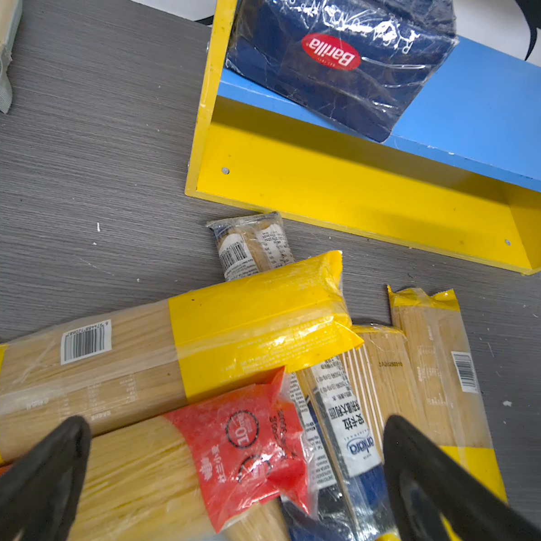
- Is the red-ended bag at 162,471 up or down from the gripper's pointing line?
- Move the gripper down.
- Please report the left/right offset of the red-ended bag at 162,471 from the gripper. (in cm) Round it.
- It's 4 cm left.
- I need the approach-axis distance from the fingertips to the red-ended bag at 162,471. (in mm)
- 52 mm or so.
